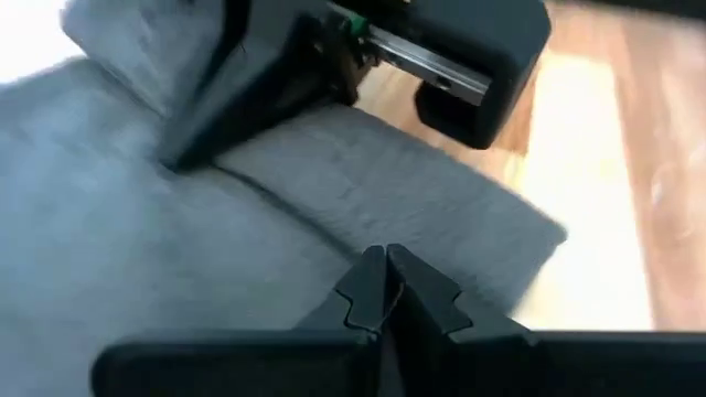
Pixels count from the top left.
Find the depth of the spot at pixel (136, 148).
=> 13.0 cm, roughly.
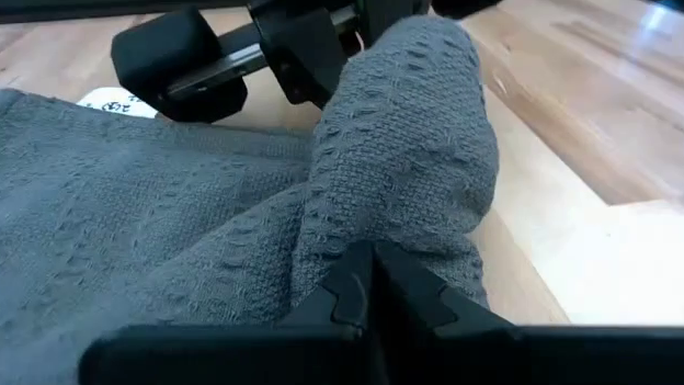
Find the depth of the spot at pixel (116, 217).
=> 16.4 cm, roughly.
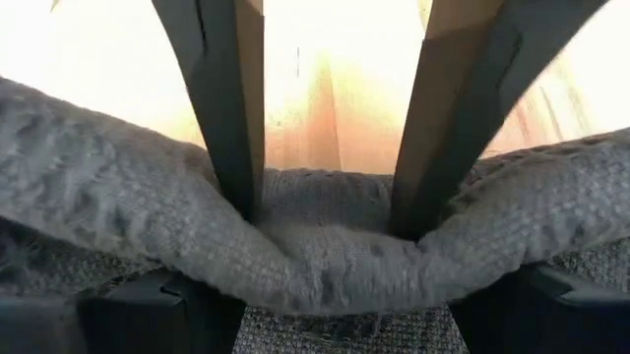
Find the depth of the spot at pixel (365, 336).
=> 9.9 cm, roughly.
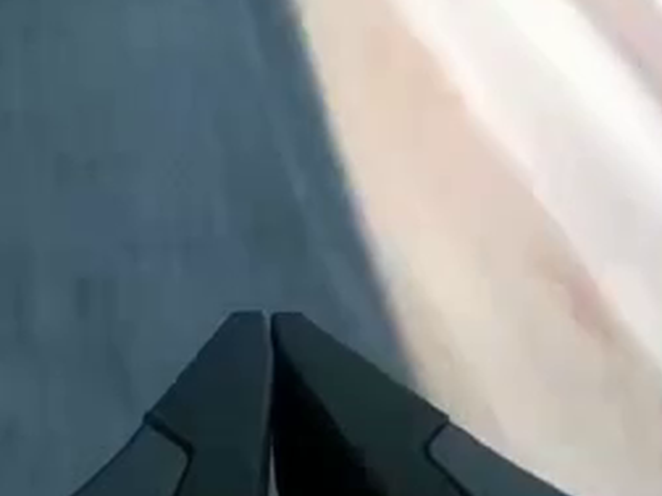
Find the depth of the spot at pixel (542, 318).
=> 20.7 cm, roughly.
